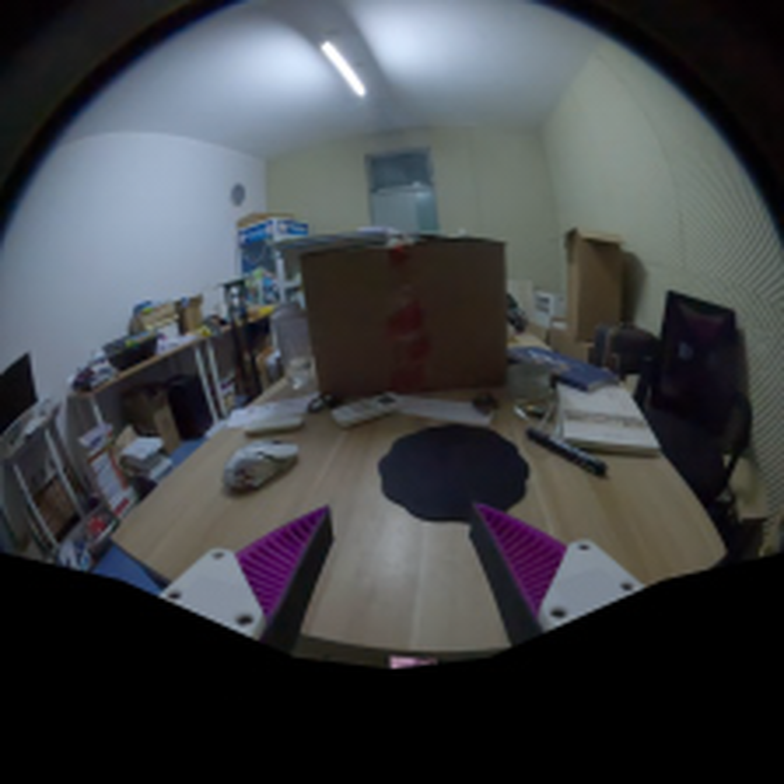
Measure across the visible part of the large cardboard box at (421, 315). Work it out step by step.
Actual span ≈ 40.4 cm
Opposite edges: (309, 323), (505, 310)
Apparent span = √((505 - 309)² + (323 - 310)²) = 196 px
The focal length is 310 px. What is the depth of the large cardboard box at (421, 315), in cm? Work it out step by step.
Depth = focal length · actual span / apparent span = 310 · 40.4 / 196 = 63.9 cm
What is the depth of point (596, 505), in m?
0.279
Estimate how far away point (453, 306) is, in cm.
58.4
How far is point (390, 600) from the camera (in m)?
0.218
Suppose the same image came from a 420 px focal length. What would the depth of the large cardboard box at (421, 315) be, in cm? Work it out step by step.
Depth = focal length · actual span / apparent span = 420 · 40.4 / 196 = 86.6 cm
